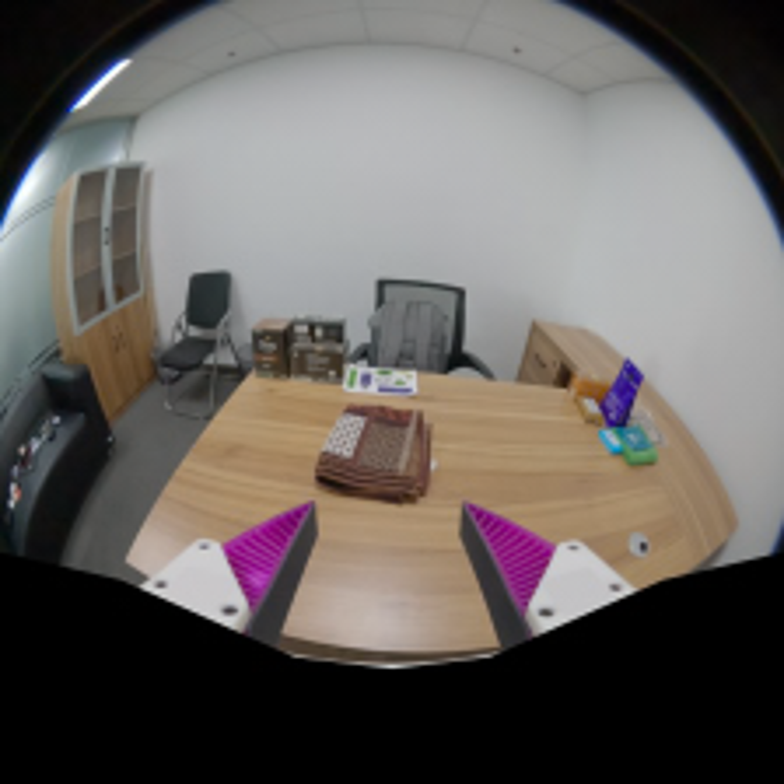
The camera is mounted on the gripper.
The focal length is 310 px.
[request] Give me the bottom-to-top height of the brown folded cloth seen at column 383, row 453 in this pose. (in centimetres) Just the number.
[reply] 5.3
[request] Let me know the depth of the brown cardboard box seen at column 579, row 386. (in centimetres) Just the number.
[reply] 82.2
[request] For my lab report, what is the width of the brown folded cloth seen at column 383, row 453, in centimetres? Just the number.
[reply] 20.2
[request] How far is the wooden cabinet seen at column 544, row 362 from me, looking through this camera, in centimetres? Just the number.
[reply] 137.4
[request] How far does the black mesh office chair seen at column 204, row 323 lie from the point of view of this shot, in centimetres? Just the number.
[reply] 177.5
